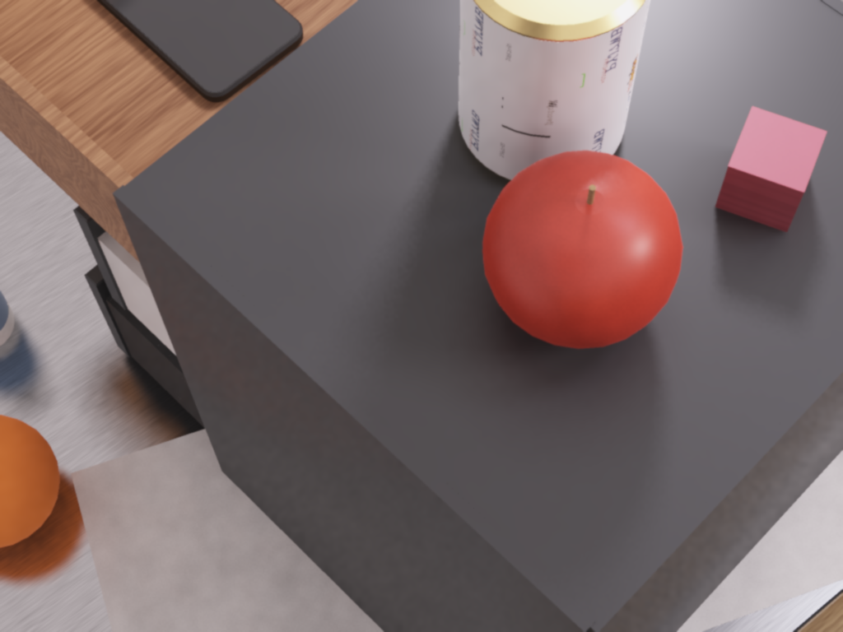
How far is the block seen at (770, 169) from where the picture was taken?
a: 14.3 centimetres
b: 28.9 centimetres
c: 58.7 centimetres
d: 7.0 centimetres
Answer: c: 58.7 centimetres
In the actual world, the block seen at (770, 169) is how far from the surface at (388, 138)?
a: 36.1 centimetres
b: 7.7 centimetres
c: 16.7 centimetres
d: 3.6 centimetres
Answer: c: 16.7 centimetres
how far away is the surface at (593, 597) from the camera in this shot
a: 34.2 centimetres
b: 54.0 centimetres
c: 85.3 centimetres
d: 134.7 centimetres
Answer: b: 54.0 centimetres
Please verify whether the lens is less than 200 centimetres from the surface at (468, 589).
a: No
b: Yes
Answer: b: Yes
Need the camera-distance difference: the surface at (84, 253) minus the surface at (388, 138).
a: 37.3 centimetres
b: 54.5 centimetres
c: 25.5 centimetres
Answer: a: 37.3 centimetres
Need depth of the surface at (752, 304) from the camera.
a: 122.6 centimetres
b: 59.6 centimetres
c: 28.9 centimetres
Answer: b: 59.6 centimetres
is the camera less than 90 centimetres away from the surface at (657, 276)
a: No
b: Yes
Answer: b: Yes
